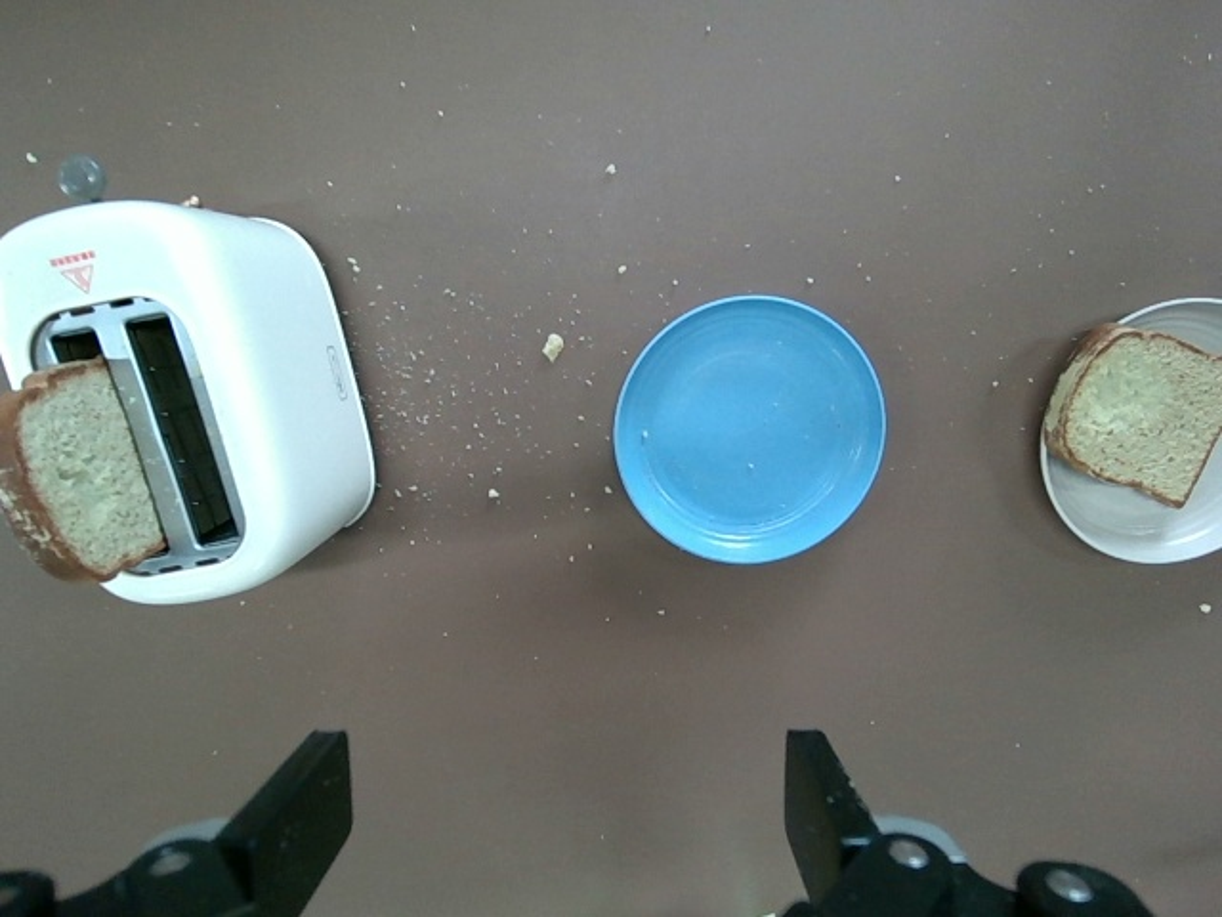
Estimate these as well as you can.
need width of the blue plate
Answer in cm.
19.8 cm
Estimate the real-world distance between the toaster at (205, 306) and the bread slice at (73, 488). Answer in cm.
11.1 cm
